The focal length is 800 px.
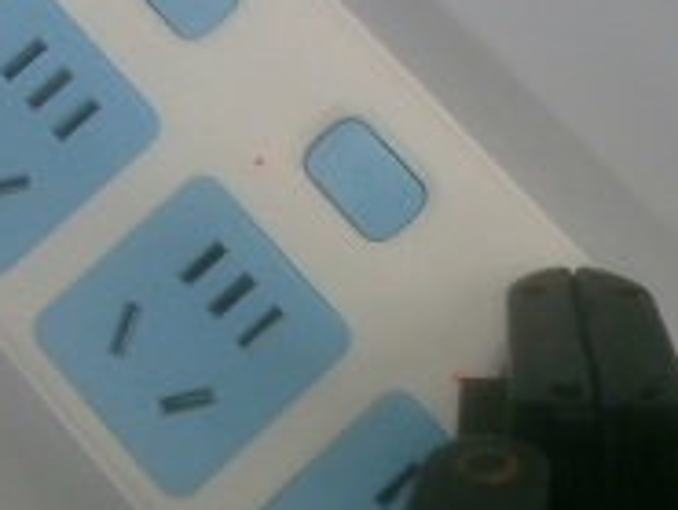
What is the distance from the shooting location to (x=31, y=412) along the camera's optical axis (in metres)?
0.154

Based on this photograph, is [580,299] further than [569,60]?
No

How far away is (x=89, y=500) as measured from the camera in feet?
0.490

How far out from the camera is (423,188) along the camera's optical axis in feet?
0.376

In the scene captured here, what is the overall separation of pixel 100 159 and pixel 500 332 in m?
0.063

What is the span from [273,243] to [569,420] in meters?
0.057

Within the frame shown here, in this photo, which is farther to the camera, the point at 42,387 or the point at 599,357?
the point at 42,387

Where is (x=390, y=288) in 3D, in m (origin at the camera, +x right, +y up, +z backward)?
(0.008, -0.005, -0.114)

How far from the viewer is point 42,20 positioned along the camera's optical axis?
13.1cm

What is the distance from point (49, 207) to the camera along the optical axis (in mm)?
126

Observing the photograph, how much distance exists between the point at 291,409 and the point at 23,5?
0.073 meters

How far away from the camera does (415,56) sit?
0.148 m

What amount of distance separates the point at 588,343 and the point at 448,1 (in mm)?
87

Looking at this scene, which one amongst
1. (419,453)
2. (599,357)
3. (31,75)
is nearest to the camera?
(599,357)

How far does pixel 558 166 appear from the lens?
0.458 ft

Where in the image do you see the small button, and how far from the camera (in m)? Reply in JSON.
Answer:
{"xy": [368, 177], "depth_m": 0.117}

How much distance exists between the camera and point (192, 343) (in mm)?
119

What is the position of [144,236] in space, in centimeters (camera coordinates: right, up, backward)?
(-2.7, 0.3, -12.2)
